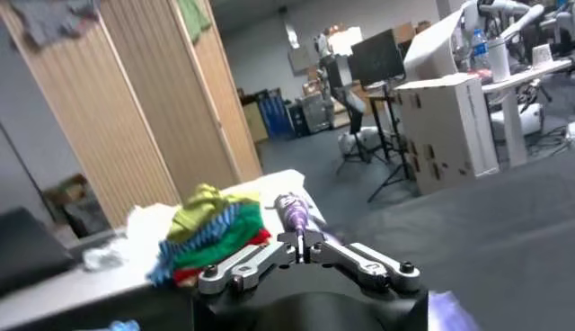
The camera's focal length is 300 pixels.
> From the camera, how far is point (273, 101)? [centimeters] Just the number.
682.3
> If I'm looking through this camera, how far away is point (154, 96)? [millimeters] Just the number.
1966
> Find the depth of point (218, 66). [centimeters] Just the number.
227.5
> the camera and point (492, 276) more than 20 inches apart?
no
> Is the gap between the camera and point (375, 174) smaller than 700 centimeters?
yes
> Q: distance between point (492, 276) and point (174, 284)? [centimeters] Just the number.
57.7
